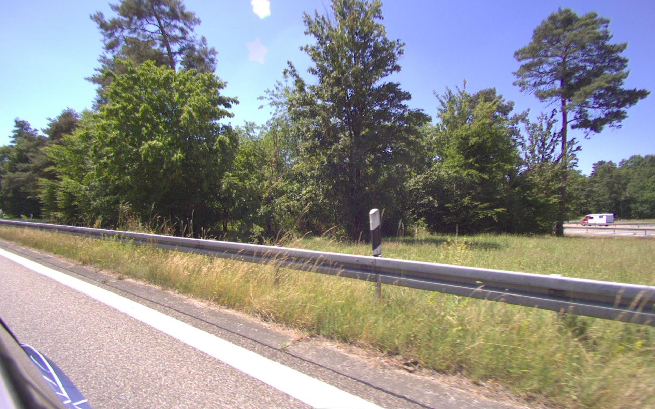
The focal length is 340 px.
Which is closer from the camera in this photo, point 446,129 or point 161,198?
point 161,198

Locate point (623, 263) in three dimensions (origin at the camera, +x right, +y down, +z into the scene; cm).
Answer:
(637, 124, 720)

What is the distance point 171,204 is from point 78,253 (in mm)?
6125

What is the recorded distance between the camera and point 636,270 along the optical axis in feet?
22.5

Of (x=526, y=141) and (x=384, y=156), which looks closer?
(x=384, y=156)

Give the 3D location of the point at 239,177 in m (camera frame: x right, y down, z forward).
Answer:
(-4.10, -1.25, 16.84)

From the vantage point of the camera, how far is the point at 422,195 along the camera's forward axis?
21.5m

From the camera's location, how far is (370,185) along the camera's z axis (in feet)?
46.0

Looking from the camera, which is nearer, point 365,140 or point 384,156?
point 365,140

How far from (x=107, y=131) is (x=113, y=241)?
22.1 ft

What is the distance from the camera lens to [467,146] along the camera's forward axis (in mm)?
20972

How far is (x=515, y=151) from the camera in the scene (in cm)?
2019

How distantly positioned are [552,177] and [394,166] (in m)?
19.2

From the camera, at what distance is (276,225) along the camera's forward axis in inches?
527

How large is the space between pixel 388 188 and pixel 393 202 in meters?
1.25

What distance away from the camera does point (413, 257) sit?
9.08 m

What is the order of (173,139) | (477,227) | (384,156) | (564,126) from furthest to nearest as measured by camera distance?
(564,126), (477,227), (384,156), (173,139)

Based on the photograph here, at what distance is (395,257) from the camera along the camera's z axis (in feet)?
29.2

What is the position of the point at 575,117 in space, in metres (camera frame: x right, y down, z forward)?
(19.18, -6.36, 25.80)

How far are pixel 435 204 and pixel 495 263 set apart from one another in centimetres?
1220

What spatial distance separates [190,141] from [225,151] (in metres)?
1.69

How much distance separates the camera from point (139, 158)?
505 inches

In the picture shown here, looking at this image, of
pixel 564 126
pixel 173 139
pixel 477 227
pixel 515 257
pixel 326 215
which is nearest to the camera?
pixel 515 257
